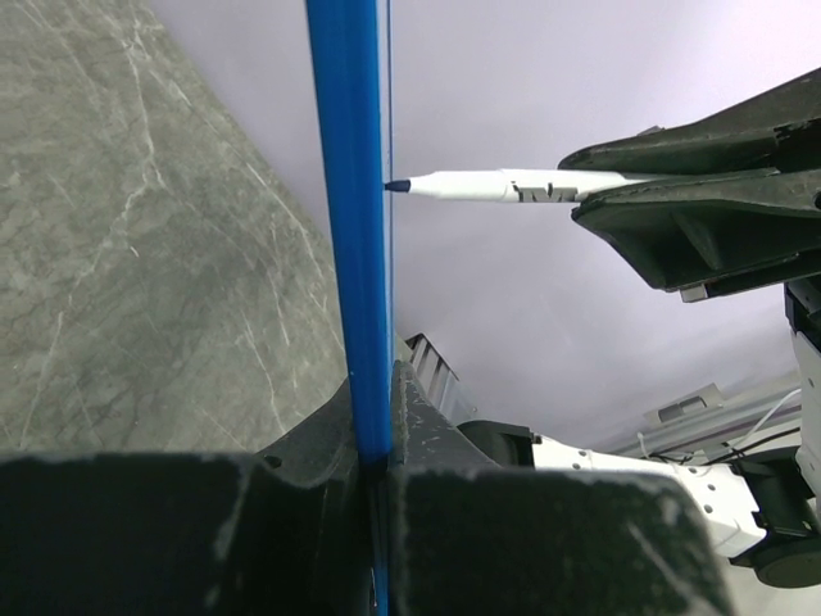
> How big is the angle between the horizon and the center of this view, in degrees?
25
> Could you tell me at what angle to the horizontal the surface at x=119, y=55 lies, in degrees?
0
